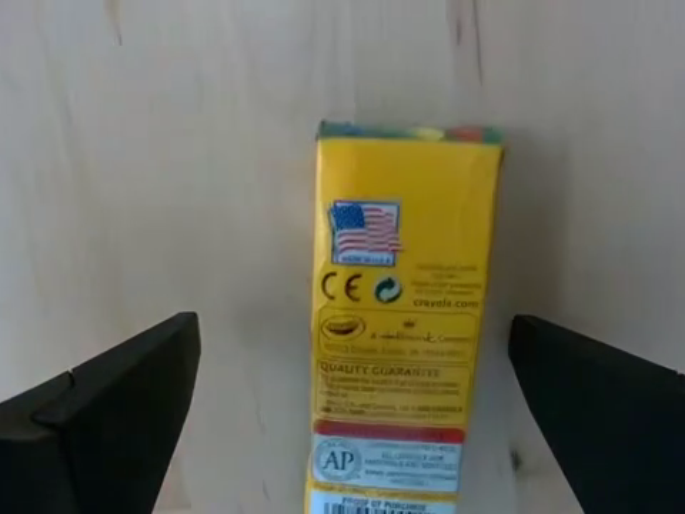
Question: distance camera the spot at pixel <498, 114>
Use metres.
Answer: 0.103 metres.

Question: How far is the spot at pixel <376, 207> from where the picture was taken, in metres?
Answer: Roughly 0.092 metres from the viewpoint.

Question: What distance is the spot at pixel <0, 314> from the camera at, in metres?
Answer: Around 0.114 metres.

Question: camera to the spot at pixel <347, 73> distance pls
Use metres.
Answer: 0.101 metres from the camera.

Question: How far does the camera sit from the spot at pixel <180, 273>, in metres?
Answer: That's 0.111 metres.

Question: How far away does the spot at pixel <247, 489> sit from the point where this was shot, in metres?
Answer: I'd estimate 0.125 metres.

